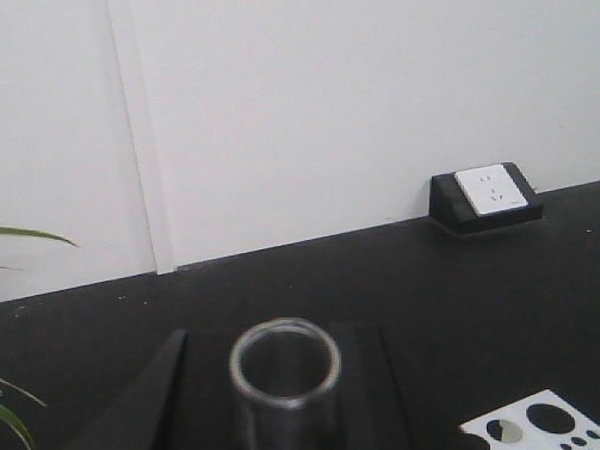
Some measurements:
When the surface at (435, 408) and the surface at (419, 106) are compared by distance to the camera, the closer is the surface at (435, 408).
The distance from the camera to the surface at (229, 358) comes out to 100mm.
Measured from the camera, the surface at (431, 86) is 890mm away.
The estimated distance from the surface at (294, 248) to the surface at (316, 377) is 789mm.
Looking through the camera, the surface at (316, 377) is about 95mm away.
